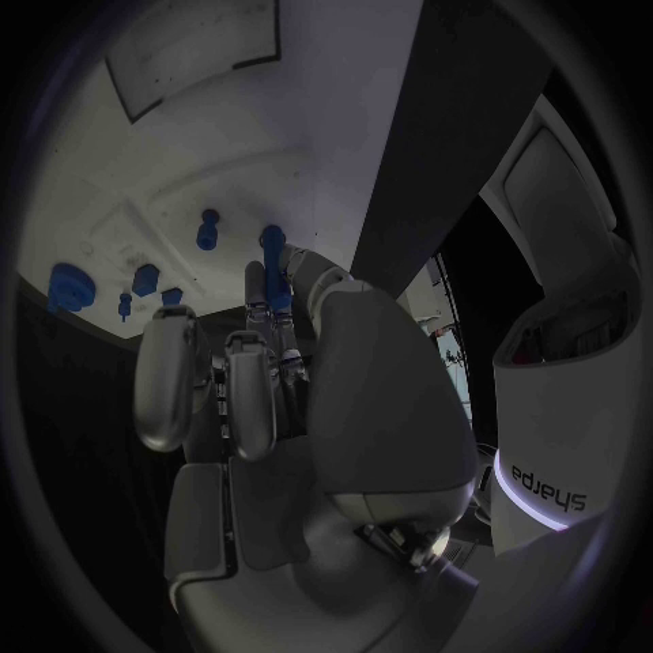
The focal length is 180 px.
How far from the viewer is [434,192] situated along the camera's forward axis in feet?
0.438

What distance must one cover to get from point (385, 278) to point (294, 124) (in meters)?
0.218

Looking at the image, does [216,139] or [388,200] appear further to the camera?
[388,200]

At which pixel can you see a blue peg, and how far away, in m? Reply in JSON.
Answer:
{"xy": [207, 229], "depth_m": 0.094}

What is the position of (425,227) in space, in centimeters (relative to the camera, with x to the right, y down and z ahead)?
(11.6, -8.9, 17.6)

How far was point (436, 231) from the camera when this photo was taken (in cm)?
18.6

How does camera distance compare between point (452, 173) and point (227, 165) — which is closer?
point (227, 165)

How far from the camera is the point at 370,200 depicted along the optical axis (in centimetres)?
13.3

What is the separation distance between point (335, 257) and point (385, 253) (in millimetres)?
64

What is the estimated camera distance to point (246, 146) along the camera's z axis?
7.6 cm

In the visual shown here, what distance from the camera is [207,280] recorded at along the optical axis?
16.3 cm

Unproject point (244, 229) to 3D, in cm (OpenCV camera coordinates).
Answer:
(-5.8, -5.8, 12.3)

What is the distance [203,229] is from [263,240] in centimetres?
4.7

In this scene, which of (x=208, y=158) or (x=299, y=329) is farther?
(x=299, y=329)

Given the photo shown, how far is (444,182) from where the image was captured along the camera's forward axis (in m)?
0.124

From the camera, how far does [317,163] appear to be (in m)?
0.098

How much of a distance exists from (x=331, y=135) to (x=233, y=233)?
8.8 centimetres

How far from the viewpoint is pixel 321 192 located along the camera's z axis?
118mm
